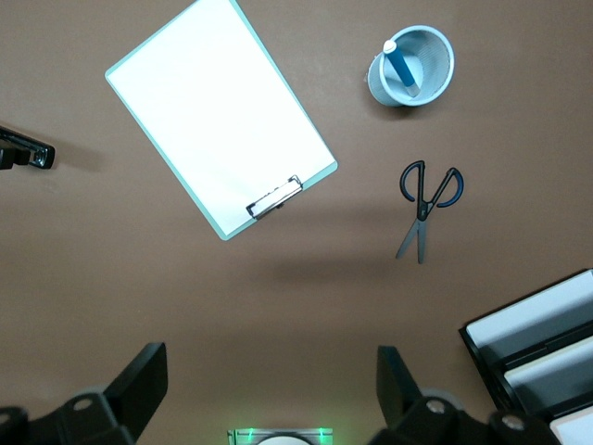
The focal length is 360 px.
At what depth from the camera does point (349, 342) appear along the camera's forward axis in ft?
2.034

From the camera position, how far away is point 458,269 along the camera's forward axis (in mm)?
584

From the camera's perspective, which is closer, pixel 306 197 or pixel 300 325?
pixel 306 197

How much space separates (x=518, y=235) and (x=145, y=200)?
1.967ft

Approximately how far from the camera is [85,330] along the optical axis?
2.068ft

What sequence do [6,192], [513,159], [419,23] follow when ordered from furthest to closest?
[6,192], [513,159], [419,23]

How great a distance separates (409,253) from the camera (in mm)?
581

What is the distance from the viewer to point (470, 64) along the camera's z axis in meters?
0.515

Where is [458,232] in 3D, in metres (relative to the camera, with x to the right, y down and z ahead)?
(0.254, 0.013, 0.570)

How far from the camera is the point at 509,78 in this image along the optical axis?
517mm

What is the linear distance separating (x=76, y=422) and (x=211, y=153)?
1.612 ft

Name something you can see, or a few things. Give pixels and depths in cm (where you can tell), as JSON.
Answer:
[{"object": "light-blue mesh cup", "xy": [438, 48]}, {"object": "blue marker", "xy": [401, 69], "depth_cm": 45.4}]

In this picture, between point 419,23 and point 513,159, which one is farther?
point 513,159

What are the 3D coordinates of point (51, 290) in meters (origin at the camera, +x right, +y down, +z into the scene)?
(-0.428, 0.115, 0.615)

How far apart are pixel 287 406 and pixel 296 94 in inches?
21.25

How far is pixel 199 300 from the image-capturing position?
611 millimetres

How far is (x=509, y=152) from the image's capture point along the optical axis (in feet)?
1.773

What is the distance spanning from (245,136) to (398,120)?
23.3 centimetres
